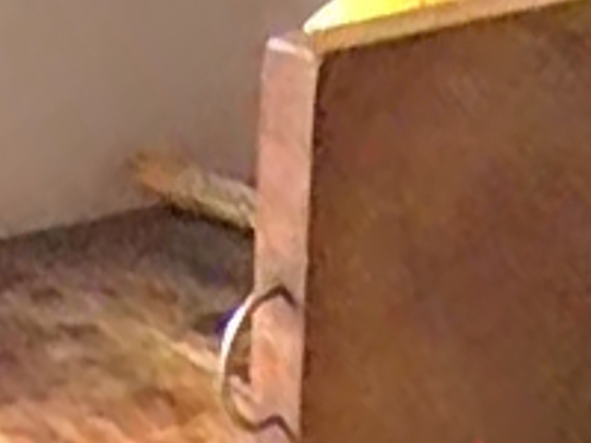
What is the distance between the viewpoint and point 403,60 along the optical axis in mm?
772

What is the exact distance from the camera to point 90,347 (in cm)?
112.9

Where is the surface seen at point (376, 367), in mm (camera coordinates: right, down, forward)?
(41, 75, 851)

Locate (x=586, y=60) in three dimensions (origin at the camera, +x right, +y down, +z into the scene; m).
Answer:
(0.149, -0.083, 0.876)

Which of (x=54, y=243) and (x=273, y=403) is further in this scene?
(x=54, y=243)

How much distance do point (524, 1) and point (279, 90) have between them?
0.571 ft

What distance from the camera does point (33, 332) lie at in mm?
1163

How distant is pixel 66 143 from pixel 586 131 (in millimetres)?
839

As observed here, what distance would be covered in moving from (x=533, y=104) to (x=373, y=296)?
0.129m

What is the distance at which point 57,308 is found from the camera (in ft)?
3.907

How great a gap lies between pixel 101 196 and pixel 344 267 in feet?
3.075

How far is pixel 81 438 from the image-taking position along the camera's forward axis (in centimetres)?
101.1

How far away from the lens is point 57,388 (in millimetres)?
1072

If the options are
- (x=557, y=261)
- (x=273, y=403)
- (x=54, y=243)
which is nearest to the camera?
(x=273, y=403)

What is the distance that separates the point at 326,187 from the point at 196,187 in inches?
25.38

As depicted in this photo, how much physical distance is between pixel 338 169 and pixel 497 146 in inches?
4.63

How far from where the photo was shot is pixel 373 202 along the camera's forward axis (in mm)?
795

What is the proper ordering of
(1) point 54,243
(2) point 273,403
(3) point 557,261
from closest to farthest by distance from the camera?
(2) point 273,403, (3) point 557,261, (1) point 54,243

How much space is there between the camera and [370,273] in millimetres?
820

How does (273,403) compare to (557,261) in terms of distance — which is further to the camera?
(557,261)

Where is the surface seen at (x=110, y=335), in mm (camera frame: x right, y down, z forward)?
(-128, 79, 1140)

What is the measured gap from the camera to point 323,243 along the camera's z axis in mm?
779
